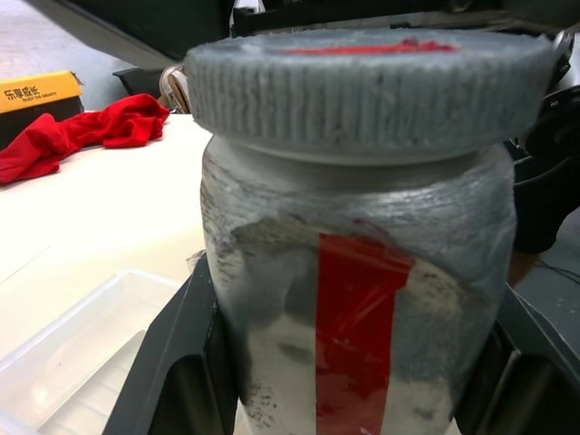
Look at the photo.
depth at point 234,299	6.1 cm.
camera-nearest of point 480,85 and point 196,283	Point 480,85.
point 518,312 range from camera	6.4 cm.
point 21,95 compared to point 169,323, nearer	Point 169,323.
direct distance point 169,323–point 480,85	6.2 cm.
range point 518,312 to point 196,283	6.1 cm.
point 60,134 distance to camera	54.9 cm.
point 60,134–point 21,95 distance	16.3 cm.
